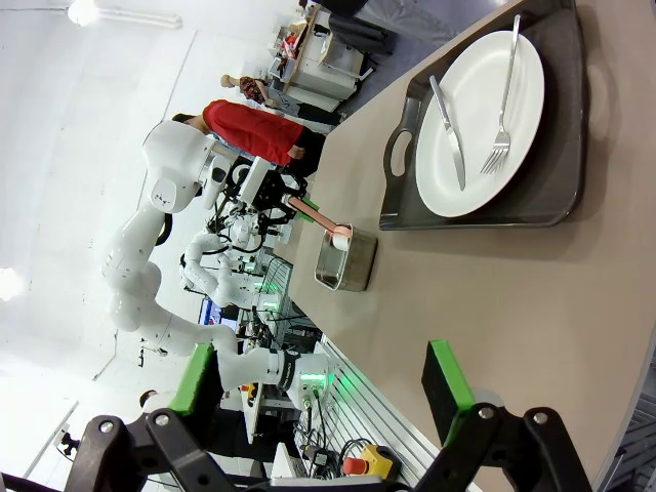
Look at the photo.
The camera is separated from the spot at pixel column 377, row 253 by 0.67 m.
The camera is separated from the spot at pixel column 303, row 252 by 1.21 m.
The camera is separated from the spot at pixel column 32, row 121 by 3.72 m.
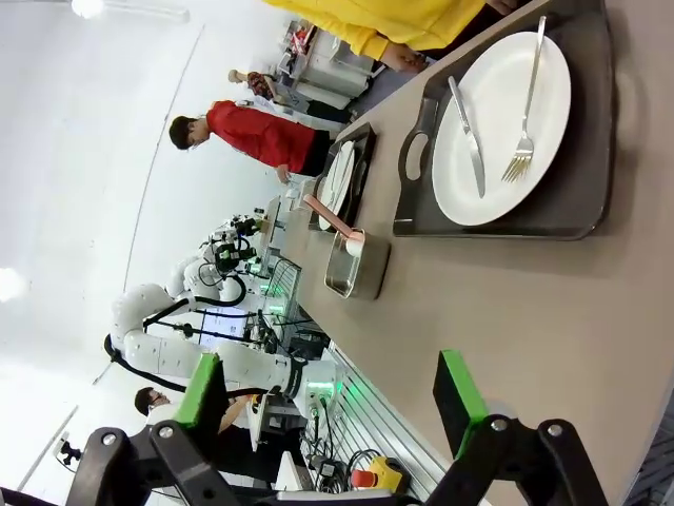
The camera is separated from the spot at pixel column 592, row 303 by 0.27 m.
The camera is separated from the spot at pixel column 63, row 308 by 4.17 m.
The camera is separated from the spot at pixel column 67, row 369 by 4.29 m.
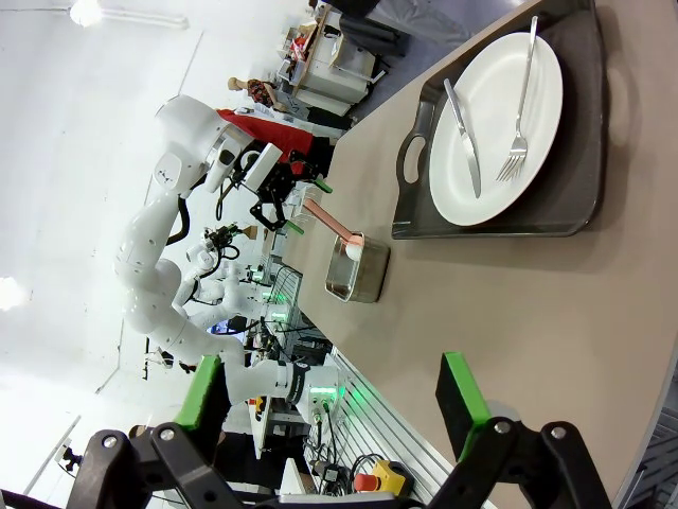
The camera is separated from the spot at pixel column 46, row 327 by 4.22 m.
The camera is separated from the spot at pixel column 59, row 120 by 3.85 m.
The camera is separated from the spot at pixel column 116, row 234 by 4.46 m.
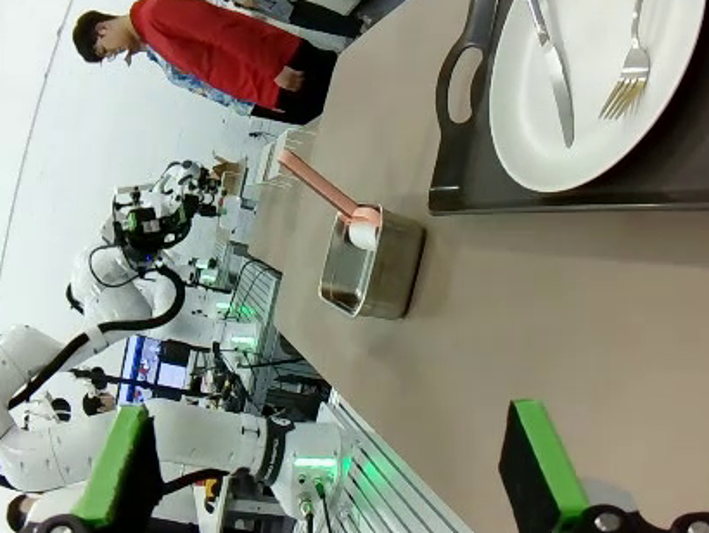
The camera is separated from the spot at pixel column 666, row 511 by 0.29 m.
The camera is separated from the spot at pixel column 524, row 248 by 0.49 m.
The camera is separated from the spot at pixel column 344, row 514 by 1.07 m.
